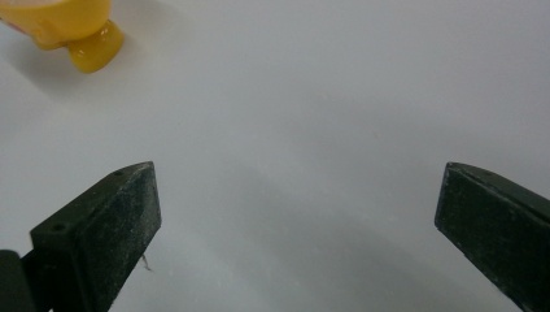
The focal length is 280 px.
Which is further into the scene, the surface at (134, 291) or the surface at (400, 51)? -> The surface at (400, 51)
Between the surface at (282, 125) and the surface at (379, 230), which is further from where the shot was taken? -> The surface at (282, 125)
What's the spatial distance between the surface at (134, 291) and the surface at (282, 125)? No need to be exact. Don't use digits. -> Eleven centimetres
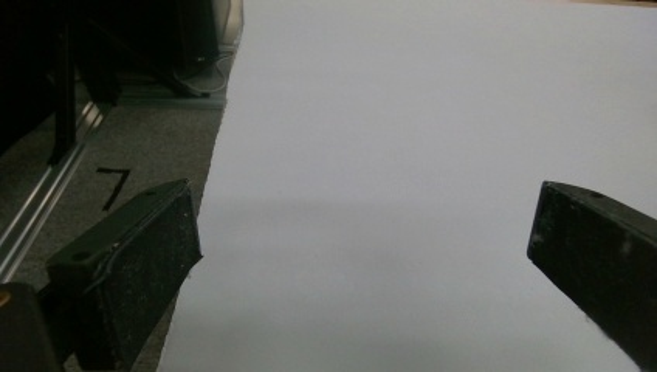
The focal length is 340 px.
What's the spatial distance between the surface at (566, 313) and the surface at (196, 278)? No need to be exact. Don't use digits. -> Twenty-one centimetres
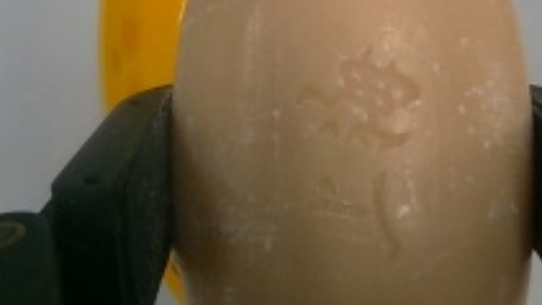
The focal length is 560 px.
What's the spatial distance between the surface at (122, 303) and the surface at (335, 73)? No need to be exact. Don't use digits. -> Four centimetres
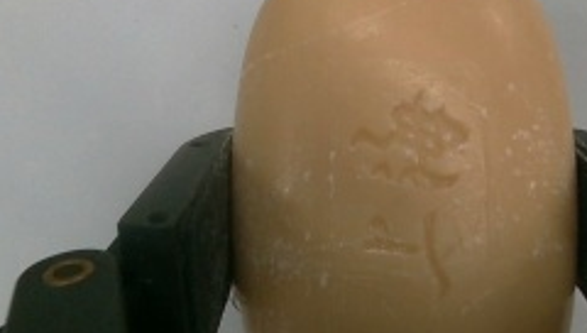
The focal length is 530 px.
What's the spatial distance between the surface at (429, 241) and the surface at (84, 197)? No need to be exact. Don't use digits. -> Ten centimetres
